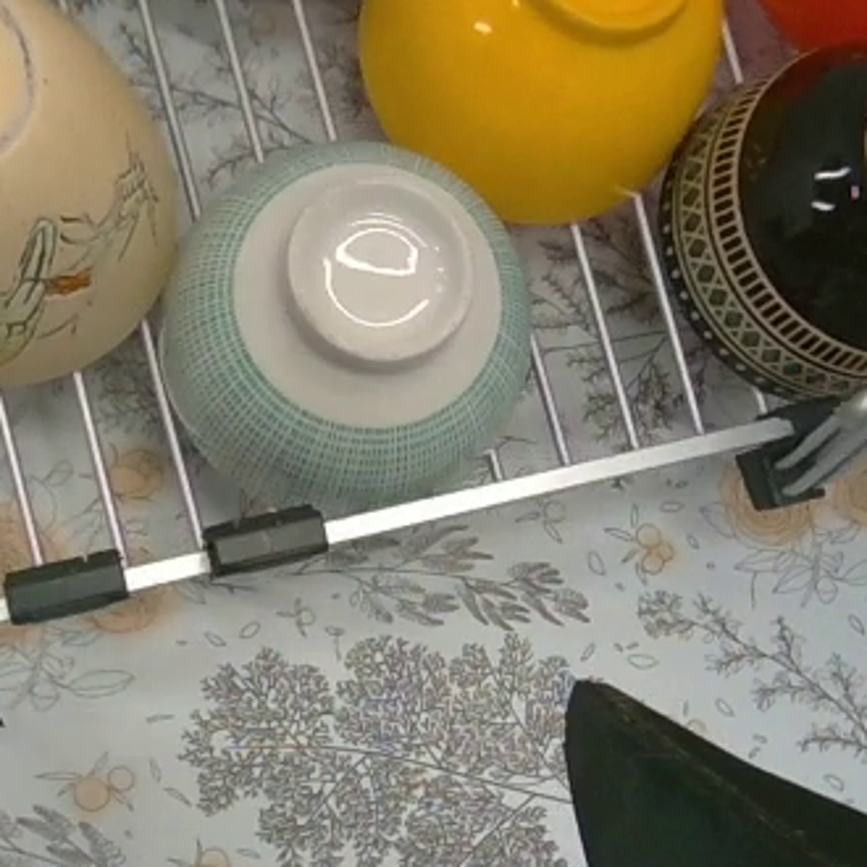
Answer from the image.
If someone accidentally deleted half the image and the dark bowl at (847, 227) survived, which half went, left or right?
left

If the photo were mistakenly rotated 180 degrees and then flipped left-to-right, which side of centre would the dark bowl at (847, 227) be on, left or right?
right

